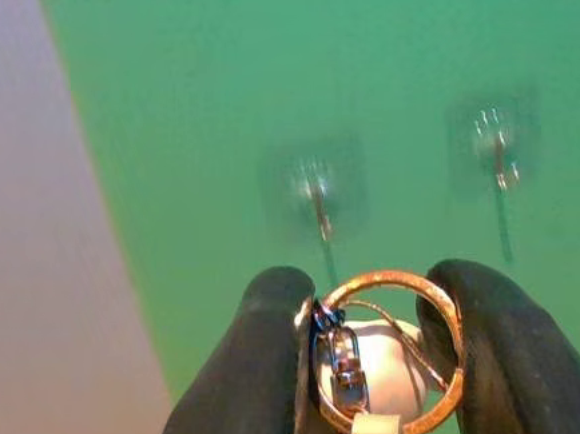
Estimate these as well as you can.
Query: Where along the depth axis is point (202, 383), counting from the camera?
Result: 7 cm
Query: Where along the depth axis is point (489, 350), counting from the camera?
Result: 7 cm
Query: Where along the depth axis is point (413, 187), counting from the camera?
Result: 26 cm
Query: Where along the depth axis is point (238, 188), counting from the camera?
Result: 25 cm
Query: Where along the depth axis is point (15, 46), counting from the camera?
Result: 22 cm
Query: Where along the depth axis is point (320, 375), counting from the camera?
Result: 9 cm
